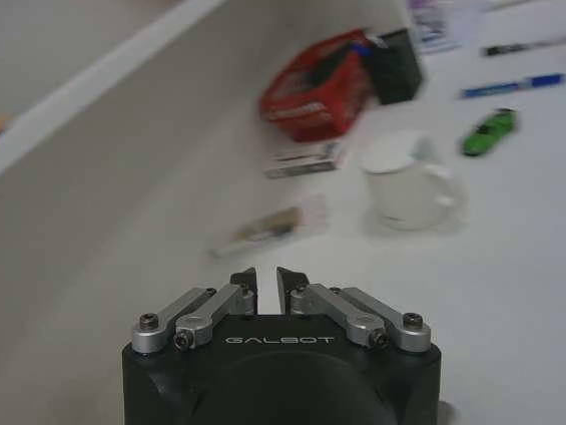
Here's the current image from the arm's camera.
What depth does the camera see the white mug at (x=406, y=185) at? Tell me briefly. About 17.3 in.
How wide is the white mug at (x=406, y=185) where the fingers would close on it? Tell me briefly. Approximately 3.7 in.
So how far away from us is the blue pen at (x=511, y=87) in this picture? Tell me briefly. Estimated at 23.0 in.
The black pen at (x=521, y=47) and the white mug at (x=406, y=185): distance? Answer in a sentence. My estimate is 16.8 in.
